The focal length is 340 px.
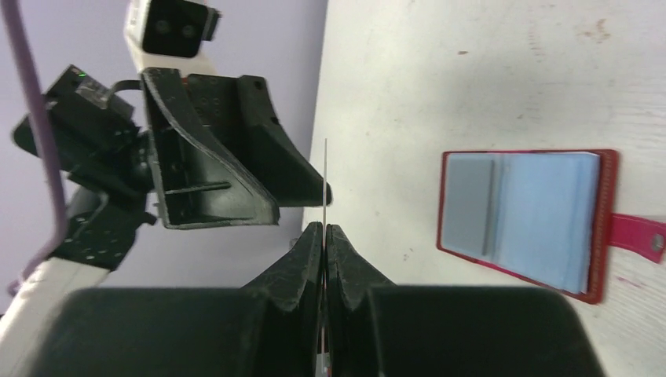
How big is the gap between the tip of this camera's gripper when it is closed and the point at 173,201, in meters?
0.11

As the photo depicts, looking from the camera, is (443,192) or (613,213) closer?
(613,213)

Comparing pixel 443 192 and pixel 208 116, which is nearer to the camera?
pixel 208 116

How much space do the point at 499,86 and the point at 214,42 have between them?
53.6cm

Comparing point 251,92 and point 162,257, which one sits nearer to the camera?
point 251,92

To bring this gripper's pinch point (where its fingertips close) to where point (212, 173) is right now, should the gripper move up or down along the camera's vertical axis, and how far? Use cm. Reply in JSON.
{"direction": "up", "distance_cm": 2.7}

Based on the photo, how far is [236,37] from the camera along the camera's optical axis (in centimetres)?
65.6

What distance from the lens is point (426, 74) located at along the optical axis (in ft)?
1.29

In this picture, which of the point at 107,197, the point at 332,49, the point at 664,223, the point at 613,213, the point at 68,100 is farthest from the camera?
the point at 332,49

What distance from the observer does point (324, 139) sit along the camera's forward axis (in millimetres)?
661

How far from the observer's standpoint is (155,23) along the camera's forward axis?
21.9 cm

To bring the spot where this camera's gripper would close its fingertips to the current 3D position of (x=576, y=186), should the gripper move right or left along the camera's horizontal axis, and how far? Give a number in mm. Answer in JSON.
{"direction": "right", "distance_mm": 175}

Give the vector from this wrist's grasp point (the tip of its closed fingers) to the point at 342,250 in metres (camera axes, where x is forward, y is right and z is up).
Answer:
(-0.043, 0.007, -0.001)

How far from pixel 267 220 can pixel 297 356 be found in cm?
12.9

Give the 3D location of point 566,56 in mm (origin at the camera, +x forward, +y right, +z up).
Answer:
(249, 175, 97)

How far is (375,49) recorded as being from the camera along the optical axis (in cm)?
49.8

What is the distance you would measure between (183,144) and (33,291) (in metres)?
0.24

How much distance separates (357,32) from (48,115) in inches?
17.44

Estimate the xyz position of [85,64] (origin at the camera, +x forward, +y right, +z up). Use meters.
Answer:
(0.573, -0.416, 0.211)

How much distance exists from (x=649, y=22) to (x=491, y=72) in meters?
0.12

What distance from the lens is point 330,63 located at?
65.0 cm

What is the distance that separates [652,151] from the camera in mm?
203

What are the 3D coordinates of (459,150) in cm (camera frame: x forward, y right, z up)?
(34.3, 13.0, 3.8)

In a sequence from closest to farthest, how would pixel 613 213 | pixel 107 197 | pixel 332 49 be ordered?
pixel 613 213, pixel 107 197, pixel 332 49

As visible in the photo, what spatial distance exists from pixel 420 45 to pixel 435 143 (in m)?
0.12

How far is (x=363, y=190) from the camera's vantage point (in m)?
0.52

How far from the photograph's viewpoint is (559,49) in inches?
10.00
